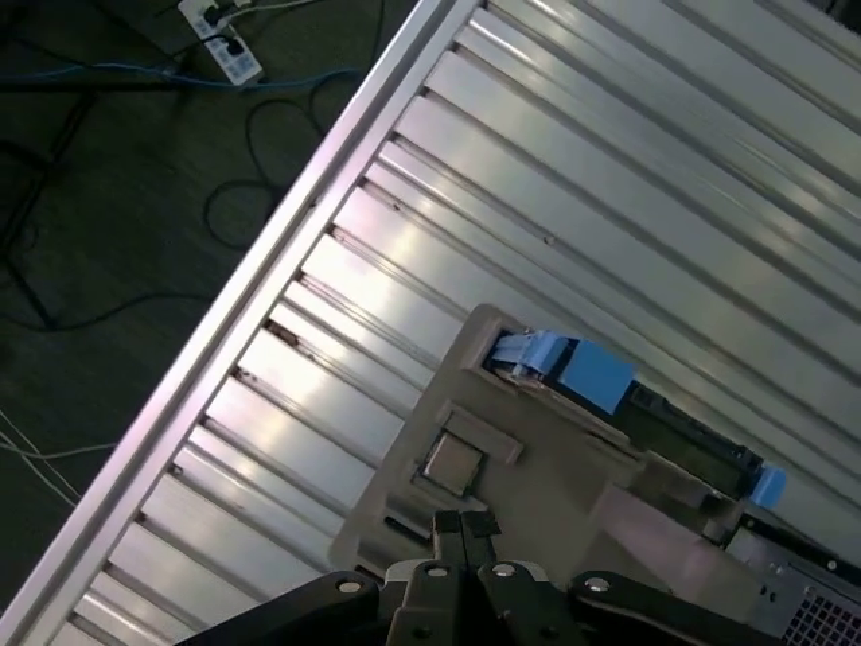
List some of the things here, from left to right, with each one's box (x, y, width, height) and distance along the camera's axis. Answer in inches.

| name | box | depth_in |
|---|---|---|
| white power strip | [178, 0, 86, 86] | 46.6 |
| black cable | [202, 179, 79, 73] | 47.0 |
| black and blue plastic part | [486, 331, 300, 178] | 8.5 |

